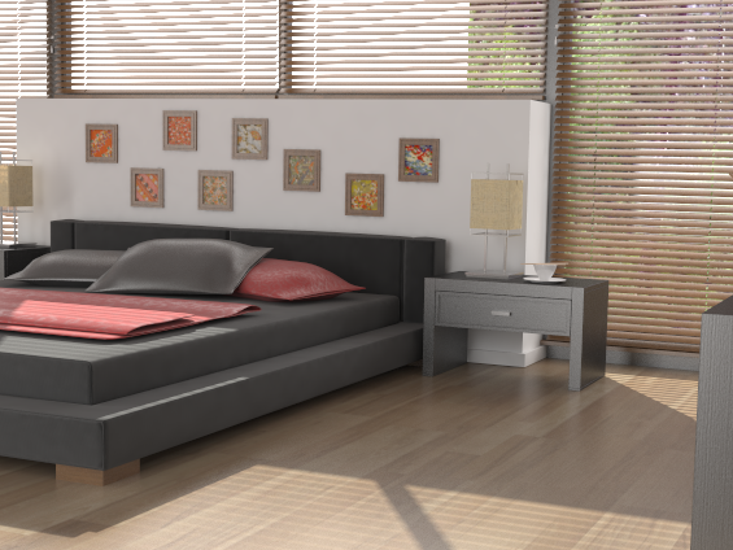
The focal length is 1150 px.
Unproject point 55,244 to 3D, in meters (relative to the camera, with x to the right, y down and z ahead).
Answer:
(-1.59, -0.16, 6.07)

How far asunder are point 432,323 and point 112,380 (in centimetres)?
178

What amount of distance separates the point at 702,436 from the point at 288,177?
3.61 m

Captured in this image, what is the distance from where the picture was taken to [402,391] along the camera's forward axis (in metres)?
4.57

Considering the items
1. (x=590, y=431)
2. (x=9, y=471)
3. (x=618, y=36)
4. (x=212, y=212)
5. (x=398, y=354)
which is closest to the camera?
(x=9, y=471)

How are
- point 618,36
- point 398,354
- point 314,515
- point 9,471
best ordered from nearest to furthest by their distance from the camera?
point 314,515, point 9,471, point 398,354, point 618,36

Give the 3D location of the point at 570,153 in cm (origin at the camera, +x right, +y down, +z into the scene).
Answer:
(94, -56, 528)

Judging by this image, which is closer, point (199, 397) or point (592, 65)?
point (199, 397)

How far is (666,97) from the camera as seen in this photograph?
5.08 meters

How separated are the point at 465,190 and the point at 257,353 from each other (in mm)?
1541

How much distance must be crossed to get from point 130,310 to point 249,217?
1736 mm

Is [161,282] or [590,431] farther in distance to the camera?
[161,282]

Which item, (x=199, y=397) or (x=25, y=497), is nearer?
(x=25, y=497)

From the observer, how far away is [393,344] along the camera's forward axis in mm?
4760

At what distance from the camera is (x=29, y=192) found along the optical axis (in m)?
6.16

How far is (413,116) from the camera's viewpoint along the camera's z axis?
533cm

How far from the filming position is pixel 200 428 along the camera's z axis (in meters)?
3.54

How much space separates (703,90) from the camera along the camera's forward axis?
16.4 ft

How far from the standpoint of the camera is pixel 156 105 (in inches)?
234

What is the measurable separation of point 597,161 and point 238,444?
7.82 ft

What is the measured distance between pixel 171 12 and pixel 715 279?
3152mm

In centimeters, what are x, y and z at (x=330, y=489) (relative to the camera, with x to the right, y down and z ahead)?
(-10, 59, 316)

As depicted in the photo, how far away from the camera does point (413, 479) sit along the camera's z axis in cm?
327
